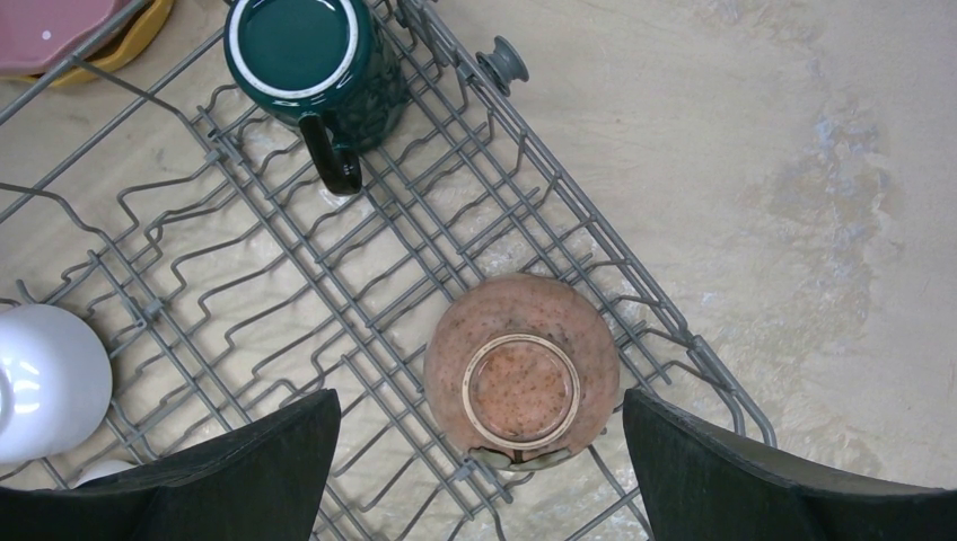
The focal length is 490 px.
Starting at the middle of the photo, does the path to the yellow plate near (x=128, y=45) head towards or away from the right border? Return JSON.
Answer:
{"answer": "away from"}
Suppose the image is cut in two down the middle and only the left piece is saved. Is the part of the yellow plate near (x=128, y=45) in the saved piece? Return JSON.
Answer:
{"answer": "yes"}
